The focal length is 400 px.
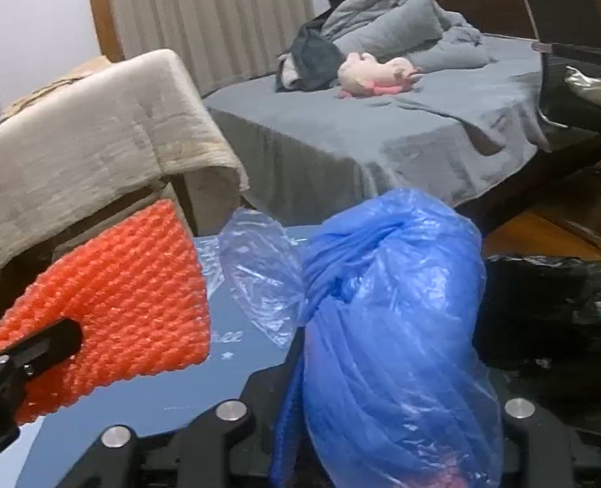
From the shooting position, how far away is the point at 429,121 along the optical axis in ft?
3.265

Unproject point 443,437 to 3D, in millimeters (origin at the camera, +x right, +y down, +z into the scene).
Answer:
(30, 43, 76)

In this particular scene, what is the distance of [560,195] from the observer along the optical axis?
4.266ft

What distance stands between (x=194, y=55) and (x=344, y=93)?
1.678 meters

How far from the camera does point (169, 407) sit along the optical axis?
34.1 cm

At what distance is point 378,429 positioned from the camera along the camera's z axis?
0.081 meters

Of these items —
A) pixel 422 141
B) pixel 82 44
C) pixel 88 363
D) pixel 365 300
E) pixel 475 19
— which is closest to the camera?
pixel 365 300

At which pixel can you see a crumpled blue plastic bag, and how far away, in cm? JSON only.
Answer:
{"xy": [400, 362], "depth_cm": 8.7}

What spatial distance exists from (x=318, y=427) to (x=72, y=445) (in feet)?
1.209

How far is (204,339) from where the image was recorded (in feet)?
0.583

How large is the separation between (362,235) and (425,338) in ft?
0.129

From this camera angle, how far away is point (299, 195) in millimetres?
1336

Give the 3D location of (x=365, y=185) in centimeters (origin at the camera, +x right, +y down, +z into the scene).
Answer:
(15.0, -13.4, 90.2)

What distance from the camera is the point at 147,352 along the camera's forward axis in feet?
0.556

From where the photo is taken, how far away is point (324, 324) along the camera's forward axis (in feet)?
0.343

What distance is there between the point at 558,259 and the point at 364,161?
0.618 meters

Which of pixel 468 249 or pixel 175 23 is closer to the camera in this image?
pixel 468 249

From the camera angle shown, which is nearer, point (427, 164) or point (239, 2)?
point (427, 164)
